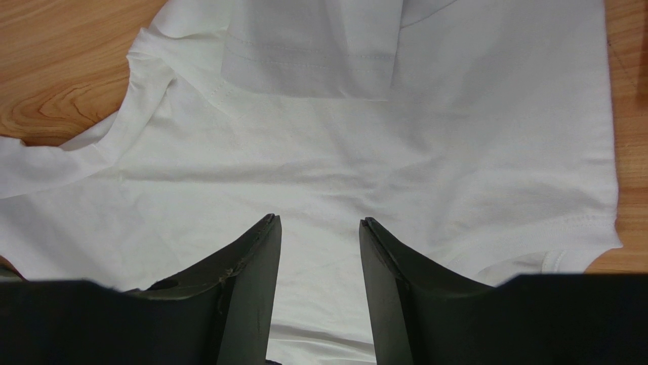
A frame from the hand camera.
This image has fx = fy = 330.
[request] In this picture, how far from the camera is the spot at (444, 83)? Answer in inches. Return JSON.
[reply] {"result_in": 6.3}
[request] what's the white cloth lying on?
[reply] a wood-grain surface
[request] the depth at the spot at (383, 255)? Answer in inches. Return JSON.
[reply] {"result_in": 3.7}
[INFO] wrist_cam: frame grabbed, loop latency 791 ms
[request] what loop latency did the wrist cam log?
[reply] The wrist cam logged a loop latency of 791 ms.
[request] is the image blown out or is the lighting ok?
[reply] The lighting is a bit dim and soft, but nothing is blown out.
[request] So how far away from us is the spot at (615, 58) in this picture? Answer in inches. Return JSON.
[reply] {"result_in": 5.4}
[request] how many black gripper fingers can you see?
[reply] two
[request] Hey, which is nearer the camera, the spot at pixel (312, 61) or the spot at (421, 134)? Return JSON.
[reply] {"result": "spot at pixel (312, 61)"}
